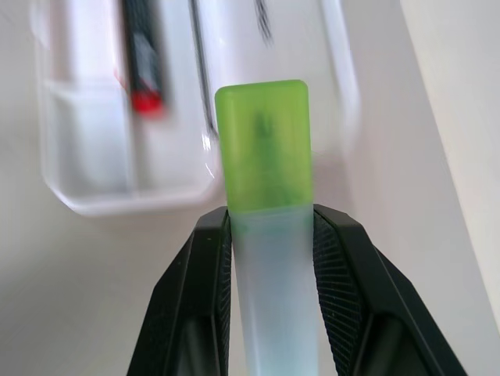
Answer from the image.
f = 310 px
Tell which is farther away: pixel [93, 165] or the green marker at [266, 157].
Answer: That's pixel [93, 165].
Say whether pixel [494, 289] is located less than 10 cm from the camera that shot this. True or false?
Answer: false
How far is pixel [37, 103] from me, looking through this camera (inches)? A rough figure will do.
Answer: Roughly 7 in.
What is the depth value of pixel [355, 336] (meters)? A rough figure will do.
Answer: Maybe 0.06 m.
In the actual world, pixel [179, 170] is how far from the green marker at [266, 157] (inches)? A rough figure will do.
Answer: Approximately 4 in.
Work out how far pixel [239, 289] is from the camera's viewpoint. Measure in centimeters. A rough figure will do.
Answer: Close to 10 cm.
